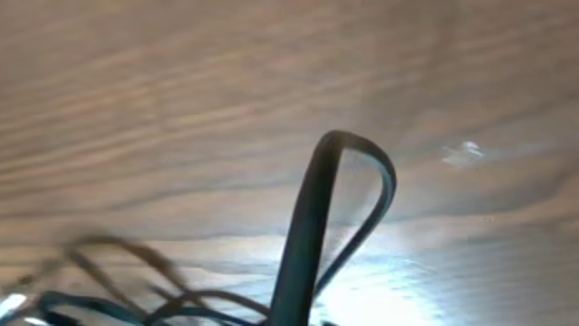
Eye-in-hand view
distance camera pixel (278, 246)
~27.0 centimeters
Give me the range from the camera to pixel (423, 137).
~24.7 centimeters
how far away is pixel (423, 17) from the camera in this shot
~23.7 centimeters
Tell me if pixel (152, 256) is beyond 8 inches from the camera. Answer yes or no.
yes
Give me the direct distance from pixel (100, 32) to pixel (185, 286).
~13.8 centimeters
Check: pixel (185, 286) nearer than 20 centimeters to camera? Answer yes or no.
no
